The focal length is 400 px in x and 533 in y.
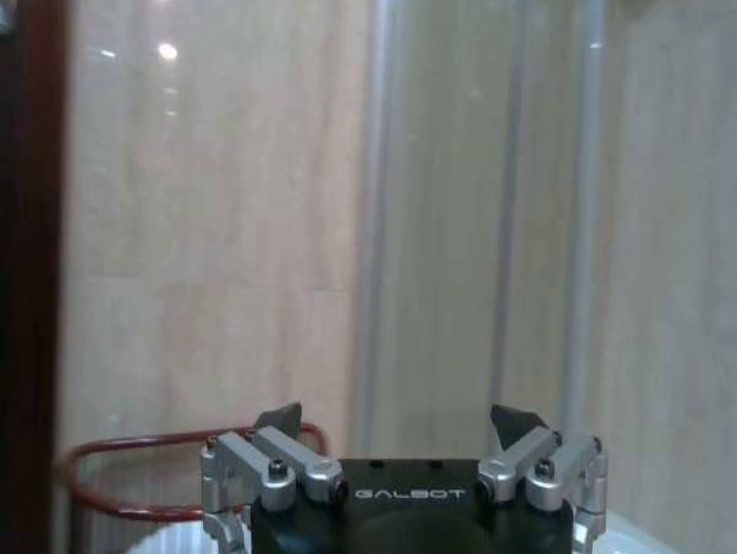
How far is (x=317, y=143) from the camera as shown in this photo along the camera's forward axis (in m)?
0.807

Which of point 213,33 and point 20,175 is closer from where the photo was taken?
point 20,175

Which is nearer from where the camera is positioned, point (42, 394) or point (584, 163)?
point (42, 394)

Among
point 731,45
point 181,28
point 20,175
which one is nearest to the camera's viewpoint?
point 20,175

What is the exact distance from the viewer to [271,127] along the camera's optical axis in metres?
0.774

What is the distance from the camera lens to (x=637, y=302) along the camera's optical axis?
1003mm

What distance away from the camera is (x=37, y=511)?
0.644m

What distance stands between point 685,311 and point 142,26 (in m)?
1.222

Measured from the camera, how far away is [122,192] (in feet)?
2.240

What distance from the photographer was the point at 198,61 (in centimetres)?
72.4

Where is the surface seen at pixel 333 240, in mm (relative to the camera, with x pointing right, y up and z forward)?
(-74, 56, 823)

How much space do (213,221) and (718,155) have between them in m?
1.105

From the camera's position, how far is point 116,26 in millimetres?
675

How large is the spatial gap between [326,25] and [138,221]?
45.9cm

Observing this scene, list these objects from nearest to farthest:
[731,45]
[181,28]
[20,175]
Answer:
[20,175], [181,28], [731,45]

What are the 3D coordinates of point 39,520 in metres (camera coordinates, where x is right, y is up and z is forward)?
(-0.535, -0.297, 0.645)

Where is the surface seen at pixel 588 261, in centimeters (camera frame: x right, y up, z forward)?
(57.5, 3.1, 102.0)

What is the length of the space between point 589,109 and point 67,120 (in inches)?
43.98

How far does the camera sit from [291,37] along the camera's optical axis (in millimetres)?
785

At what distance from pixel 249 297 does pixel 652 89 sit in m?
1.064

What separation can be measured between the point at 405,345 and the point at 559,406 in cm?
47.0

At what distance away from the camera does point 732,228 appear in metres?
0.849

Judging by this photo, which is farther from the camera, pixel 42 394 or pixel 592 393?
pixel 592 393
